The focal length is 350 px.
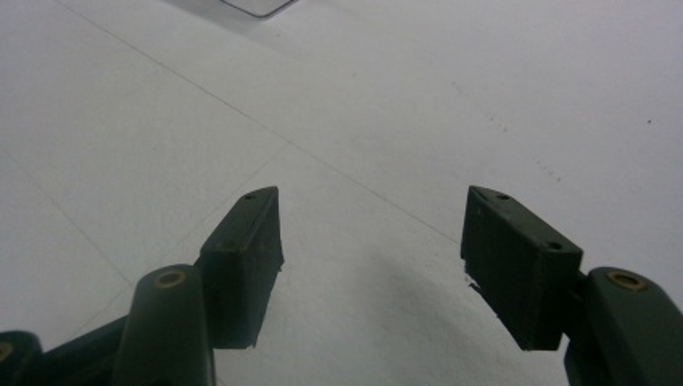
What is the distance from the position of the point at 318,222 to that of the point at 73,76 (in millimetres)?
186

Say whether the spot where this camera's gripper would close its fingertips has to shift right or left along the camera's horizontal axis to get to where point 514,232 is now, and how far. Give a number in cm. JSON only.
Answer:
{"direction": "right", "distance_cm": 2.9}

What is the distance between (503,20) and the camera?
0.755 feet

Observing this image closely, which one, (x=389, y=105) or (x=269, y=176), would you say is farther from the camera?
(x=389, y=105)

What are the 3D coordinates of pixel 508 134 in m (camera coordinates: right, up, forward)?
(0.084, 0.029, 0.175)

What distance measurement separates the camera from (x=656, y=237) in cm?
14.3

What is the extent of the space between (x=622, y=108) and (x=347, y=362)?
190 millimetres

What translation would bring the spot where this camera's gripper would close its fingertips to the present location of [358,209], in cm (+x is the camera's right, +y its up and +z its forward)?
(-0.1, -0.1, 4.1)

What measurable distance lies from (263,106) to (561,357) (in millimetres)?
172

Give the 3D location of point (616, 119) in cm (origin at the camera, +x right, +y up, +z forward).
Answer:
(14.2, 3.7, 17.9)

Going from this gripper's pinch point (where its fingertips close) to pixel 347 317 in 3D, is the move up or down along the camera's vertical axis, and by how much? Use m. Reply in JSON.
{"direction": "down", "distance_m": 0.040}

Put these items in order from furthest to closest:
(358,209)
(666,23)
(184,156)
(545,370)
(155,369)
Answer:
(666,23)
(184,156)
(358,209)
(545,370)
(155,369)

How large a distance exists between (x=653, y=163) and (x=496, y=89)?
0.080 m

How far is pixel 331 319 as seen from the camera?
0.129m

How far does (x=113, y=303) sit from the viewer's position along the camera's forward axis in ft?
0.441

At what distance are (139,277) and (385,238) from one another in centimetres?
10.1

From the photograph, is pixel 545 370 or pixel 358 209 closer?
pixel 545 370

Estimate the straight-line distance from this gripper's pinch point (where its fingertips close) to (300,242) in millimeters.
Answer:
45

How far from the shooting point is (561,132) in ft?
0.574

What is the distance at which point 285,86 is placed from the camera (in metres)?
0.201

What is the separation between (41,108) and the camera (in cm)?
19.7

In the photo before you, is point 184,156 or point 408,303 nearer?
point 408,303

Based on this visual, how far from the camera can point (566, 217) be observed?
5.85 inches

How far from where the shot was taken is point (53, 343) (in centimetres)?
12.7

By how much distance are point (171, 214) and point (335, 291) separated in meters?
0.081

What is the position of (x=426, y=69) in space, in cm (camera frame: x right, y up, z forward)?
(5.0, 7.2, 20.5)

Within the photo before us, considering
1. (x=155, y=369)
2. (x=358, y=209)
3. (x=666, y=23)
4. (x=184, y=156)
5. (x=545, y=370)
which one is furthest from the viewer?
(x=666, y=23)
